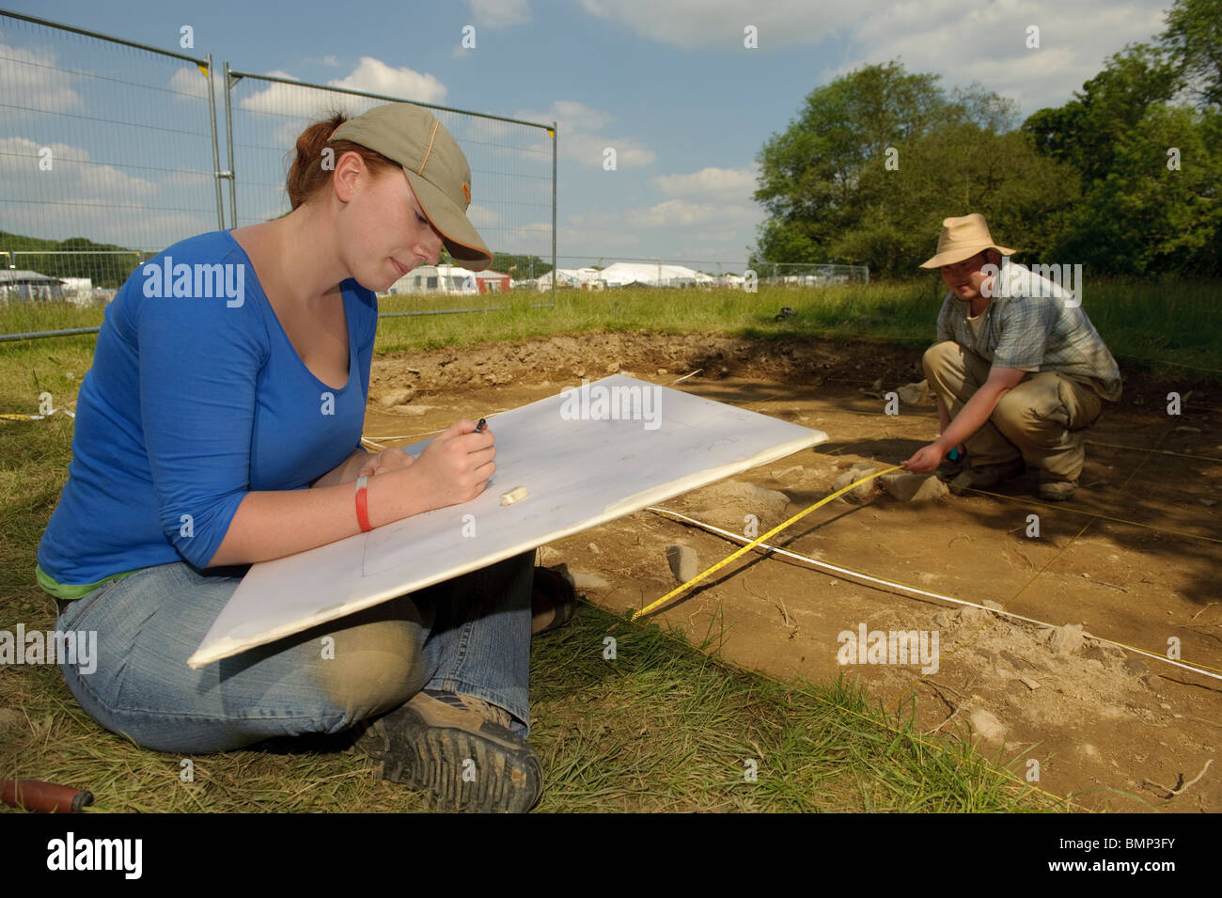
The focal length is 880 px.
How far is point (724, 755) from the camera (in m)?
1.27
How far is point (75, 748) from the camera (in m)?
1.18
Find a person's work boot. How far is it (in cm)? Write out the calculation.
Location: (456, 753)
Edge pixels: (368, 726), (541, 782)
Size in pixels = sqrt((541 - 368)^2 + (782 - 726)^2) = 182 px
True size: about 23.1 cm
Depth = focal length * true size / size in pixels = 880 * 23.1 / 182 = 111.7 cm
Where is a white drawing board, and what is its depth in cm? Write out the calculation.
Location: (549, 511)
Edge pixels: (187, 662), (822, 433)
Size in pixels = sqrt((822 - 187)^2 + (662 - 433)^2) = 675 px
True size: about 81.5 cm
Depth = focal length * true size / size in pixels = 880 * 81.5 / 675 = 106.3 cm
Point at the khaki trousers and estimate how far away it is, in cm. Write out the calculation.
Location: (1018, 413)
Edge pixels: (923, 366), (1082, 445)
Size in pixels = sqrt((1082 - 923)^2 + (445 - 366)^2) = 178 px
True size: about 53.6 cm
Depth = focal length * true size / size in pixels = 880 * 53.6 / 178 = 265.0 cm
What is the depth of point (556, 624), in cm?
163.1
